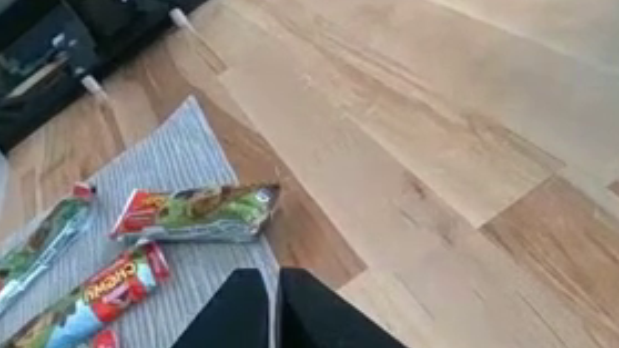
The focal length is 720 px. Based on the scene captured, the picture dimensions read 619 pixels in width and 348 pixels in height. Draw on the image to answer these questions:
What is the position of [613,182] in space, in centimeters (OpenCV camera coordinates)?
(10.8, 0.3, 28.3)

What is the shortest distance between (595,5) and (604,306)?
0.593ft

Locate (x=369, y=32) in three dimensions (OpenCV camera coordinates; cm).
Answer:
(3.6, -8.9, 46.8)

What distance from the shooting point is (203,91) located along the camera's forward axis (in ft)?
1.738

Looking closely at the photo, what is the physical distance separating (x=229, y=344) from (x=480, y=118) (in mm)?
289

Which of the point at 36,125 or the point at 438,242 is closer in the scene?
the point at 438,242

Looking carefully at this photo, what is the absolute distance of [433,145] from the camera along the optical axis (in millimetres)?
352

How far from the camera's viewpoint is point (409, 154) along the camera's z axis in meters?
0.356

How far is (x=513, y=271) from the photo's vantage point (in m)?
0.273

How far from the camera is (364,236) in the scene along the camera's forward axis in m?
0.327

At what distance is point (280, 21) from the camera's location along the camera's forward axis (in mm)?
554

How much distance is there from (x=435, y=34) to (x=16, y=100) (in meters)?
0.427

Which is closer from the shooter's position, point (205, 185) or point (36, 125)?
point (205, 185)

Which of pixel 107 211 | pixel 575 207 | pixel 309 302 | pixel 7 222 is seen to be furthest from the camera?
pixel 7 222

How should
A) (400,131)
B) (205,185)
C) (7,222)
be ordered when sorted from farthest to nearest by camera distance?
(7,222) > (205,185) > (400,131)

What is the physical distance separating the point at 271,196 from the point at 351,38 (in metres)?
0.154

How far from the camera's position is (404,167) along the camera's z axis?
0.349m

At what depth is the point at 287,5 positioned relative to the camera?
22.34 inches

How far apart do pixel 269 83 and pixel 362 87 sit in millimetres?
86

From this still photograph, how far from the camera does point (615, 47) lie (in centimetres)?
34.0

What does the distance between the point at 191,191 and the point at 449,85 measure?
0.146 metres

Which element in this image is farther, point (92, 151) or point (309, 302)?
point (92, 151)

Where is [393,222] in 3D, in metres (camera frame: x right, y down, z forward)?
(0.035, 0.021, 0.325)
